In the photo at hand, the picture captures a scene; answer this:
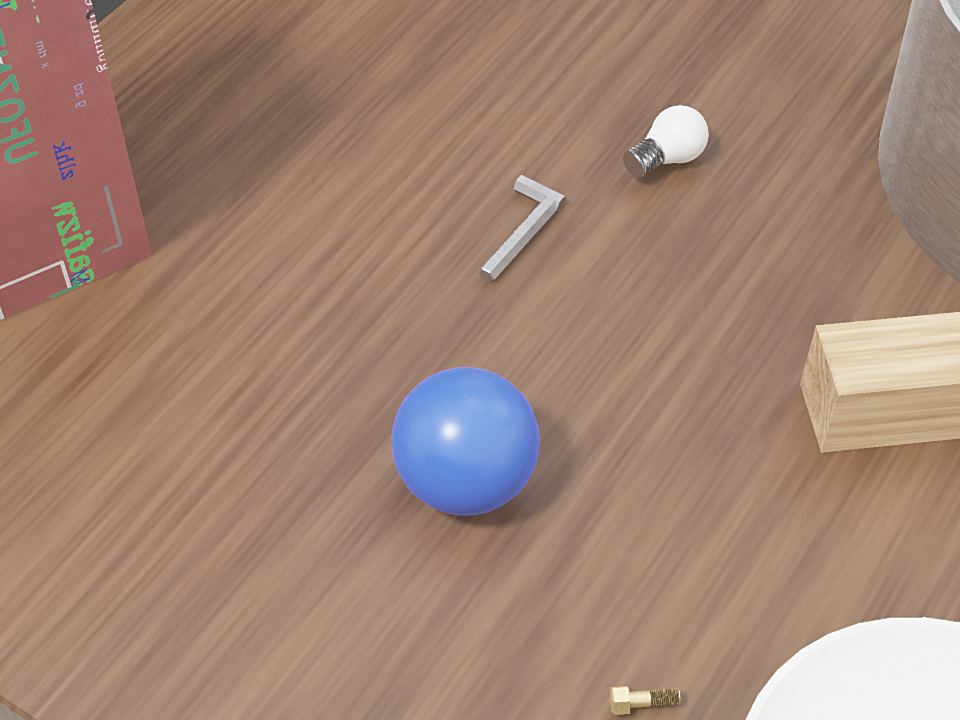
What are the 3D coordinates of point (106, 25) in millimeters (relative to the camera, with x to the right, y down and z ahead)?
(-187, -168, 802)

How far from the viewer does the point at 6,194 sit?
638 millimetres

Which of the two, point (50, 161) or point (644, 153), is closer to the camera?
point (50, 161)

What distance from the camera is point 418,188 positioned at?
73.4 centimetres

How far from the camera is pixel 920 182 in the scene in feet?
2.276

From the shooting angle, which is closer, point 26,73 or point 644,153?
point 26,73

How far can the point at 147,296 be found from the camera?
694 millimetres

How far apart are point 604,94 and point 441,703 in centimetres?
32.8

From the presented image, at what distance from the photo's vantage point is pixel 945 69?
64.7 cm

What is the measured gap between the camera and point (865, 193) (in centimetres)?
73.3

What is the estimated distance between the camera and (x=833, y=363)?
0.622m

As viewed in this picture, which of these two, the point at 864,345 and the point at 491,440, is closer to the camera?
the point at 491,440

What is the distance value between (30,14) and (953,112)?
364mm

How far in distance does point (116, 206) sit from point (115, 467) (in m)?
0.114

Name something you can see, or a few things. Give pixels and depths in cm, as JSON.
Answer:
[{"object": "hex key", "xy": [527, 227], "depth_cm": 71.0}, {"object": "ball", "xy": [465, 441], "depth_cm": 58.5}]

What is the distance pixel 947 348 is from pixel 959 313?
0.019m

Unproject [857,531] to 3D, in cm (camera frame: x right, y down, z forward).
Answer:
(14.7, 6.7, 62.3)

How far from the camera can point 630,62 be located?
78.7cm
